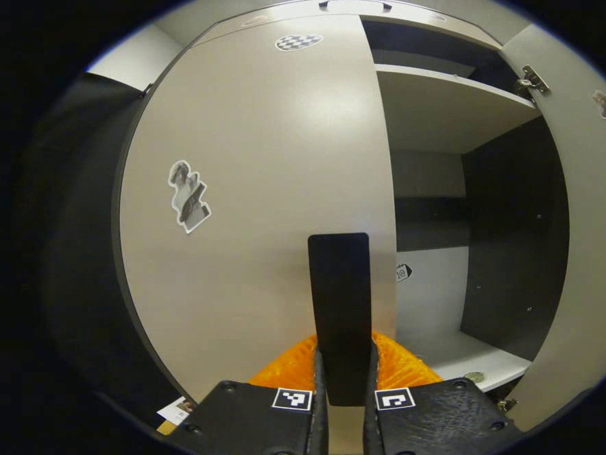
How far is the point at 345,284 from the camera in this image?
99mm

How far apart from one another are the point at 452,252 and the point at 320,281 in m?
0.388

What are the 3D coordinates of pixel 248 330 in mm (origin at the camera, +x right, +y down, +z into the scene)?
(-50, 96, 163)

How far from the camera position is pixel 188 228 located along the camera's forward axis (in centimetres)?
17.0

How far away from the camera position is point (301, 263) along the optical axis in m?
0.158

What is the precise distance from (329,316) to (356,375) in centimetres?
4.4

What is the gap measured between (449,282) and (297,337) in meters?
0.363

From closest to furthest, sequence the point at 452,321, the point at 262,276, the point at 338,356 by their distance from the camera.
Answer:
the point at 338,356 < the point at 262,276 < the point at 452,321

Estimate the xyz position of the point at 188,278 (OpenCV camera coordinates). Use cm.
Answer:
(-10.2, 4.7, 16.9)

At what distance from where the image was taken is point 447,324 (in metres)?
0.354

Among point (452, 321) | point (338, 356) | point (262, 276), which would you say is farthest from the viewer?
point (452, 321)

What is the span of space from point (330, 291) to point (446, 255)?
0.376 metres

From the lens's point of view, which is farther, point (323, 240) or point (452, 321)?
point (452, 321)

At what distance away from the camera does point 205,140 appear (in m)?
0.170

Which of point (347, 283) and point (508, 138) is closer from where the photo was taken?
point (347, 283)

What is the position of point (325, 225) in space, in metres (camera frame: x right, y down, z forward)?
(0.016, -0.002, 0.157)

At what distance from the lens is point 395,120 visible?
10.73 inches

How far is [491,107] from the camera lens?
0.551 ft

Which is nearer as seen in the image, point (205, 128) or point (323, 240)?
point (323, 240)

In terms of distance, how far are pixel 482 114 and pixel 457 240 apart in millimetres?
284

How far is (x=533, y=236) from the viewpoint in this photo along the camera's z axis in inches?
7.16

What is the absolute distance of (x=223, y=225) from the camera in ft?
0.545

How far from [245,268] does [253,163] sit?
0.301ft
